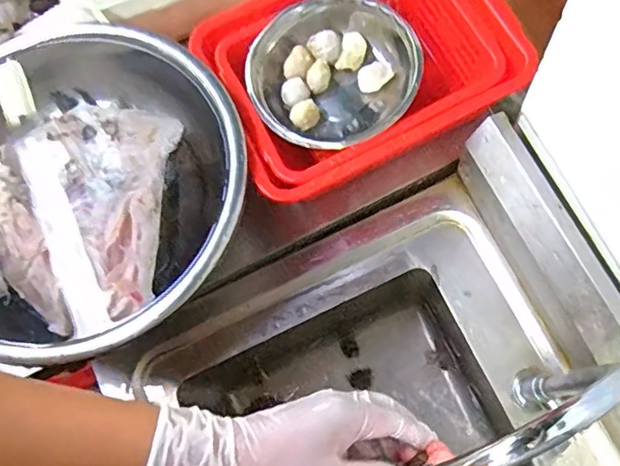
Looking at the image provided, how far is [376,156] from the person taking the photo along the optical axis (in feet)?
1.778

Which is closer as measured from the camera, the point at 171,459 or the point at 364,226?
the point at 171,459

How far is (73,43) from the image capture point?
2.056ft

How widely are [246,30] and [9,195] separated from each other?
29.8cm

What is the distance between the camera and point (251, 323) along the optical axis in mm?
625

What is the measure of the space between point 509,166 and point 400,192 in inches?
5.71

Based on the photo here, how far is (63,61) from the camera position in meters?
0.635

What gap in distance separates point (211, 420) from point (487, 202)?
0.349 meters

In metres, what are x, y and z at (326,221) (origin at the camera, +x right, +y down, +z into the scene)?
(0.020, -0.013, 0.636)

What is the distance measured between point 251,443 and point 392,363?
1.304 ft

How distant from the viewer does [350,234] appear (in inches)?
25.13

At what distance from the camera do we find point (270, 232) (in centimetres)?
62.9

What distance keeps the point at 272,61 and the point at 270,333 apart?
0.299 metres

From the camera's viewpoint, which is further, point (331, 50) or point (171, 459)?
point (331, 50)

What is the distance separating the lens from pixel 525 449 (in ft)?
0.954

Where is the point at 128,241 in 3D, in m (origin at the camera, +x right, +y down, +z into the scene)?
(-0.180, 0.009, 0.582)

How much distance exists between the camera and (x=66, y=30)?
0.637 meters

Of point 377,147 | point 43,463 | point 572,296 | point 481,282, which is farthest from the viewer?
point 481,282

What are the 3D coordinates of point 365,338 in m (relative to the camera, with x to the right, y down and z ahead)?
(0.076, 0.142, 0.748)

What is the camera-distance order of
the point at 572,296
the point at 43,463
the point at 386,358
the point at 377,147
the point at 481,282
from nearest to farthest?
1. the point at 43,463
2. the point at 572,296
3. the point at 377,147
4. the point at 481,282
5. the point at 386,358

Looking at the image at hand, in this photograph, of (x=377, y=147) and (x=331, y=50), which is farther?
(x=331, y=50)

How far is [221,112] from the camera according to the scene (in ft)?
1.823

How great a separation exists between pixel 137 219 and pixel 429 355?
0.408 m
